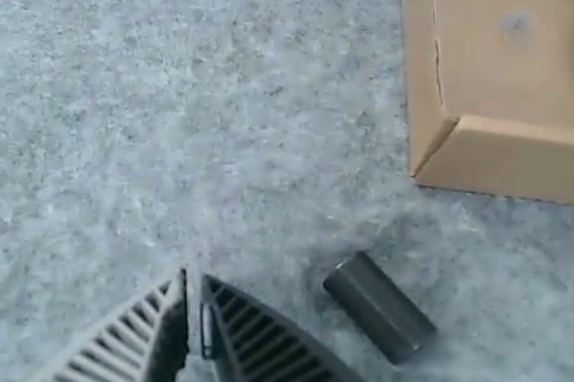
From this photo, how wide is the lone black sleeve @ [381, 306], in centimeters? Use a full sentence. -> The lone black sleeve @ [381, 306] measures 1.7 cm across.
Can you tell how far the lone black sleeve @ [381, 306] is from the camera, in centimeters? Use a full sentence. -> The range from the camera to the lone black sleeve @ [381, 306] is 16.1 cm.
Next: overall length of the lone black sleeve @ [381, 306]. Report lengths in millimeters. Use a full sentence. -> The actual length of the lone black sleeve @ [381, 306] is close to 34 mm.
